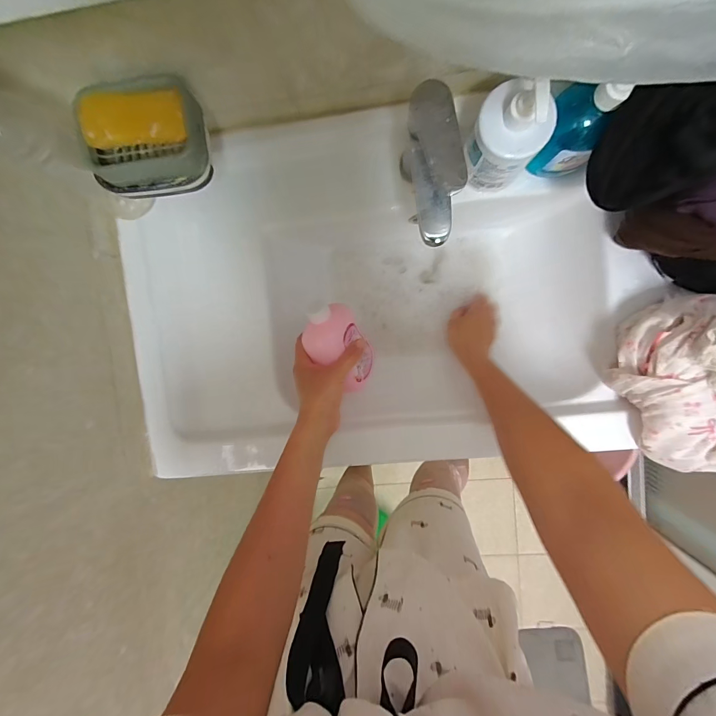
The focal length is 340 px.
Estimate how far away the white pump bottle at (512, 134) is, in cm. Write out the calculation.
Endpoints: (532, 79), (490, 191)
Actual size ≈ 13.5 cm
Size in pixels = √((532 − 490)² + (191 − 79)²) = 120 px
Depth = focal length × actual size ÷ size in pixels = 340 × 13.5 ÷ 120 = 38.2 cm
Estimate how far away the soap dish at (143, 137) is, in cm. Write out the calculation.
Endpoints: (78, 132), (207, 132)
Actual size ≈ 14.2 cm
Size in pixels = 207 − 78 = 129 px
Depth = focal length × actual size ÷ size in pixels = 340 × 14.2 ÷ 129 = 37.4 cm
